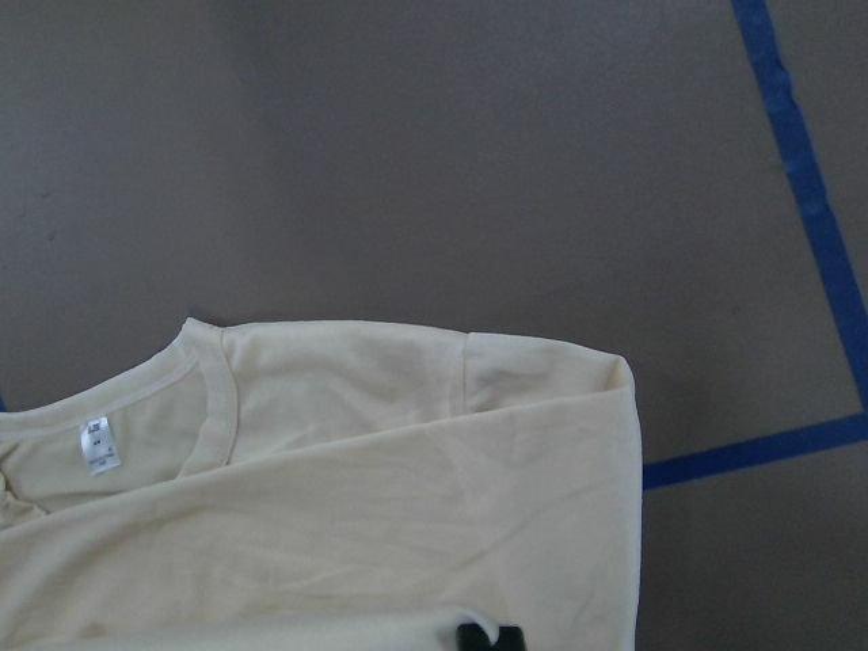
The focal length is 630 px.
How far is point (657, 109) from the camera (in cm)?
23.1
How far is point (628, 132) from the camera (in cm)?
23.4
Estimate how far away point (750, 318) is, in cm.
22.9
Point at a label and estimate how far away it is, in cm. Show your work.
Location: (98, 441)
Edges: (89, 421), (105, 470)
Size in pixels = √((105 - 89)² + (470 - 421)²) = 52 px
Physical size ≈ 2.6 cm
Depth = focal length · physical size / size in pixels = 630 · 2.6 / 52 = 31.5 cm
